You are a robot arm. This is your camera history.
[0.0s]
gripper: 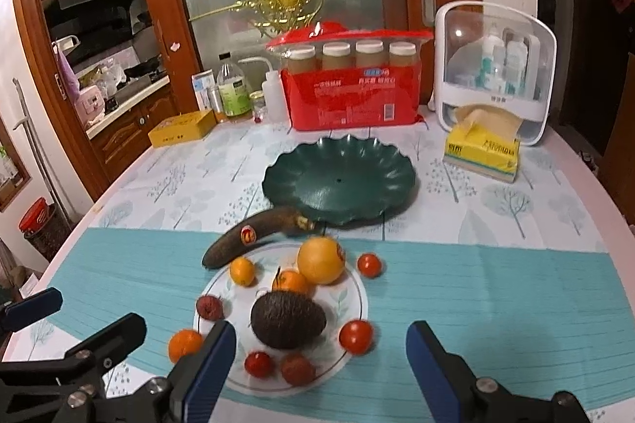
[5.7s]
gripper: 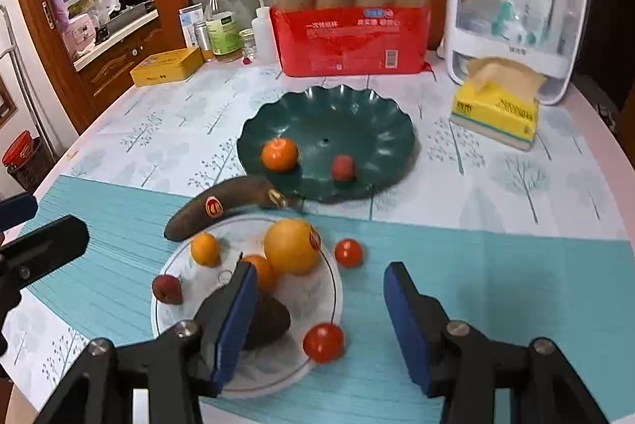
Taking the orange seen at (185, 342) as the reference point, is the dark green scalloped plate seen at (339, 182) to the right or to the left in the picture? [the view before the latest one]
right
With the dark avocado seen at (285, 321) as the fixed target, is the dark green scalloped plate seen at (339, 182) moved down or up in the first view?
down
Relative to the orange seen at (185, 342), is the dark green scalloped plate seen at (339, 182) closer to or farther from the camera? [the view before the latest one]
farther
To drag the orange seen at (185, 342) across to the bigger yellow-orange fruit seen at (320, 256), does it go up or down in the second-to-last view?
up
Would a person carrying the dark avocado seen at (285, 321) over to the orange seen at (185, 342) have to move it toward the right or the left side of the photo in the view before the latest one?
left
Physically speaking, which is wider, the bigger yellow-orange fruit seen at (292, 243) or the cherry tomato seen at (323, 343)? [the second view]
the bigger yellow-orange fruit
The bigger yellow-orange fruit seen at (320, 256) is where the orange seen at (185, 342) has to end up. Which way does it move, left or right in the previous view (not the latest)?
right
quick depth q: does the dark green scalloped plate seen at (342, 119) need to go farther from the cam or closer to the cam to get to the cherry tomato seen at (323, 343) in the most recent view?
closer
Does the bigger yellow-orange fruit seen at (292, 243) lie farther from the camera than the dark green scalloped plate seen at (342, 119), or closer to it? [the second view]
closer
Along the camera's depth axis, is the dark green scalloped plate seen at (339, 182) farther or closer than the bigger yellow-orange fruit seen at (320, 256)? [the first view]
farther
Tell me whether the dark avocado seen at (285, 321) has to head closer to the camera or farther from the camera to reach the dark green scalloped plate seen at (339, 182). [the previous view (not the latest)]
farther
